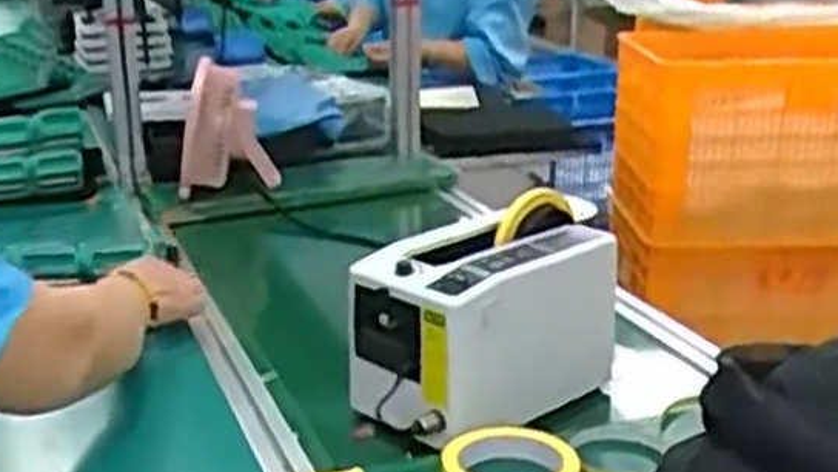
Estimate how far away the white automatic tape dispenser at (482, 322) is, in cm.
99.6
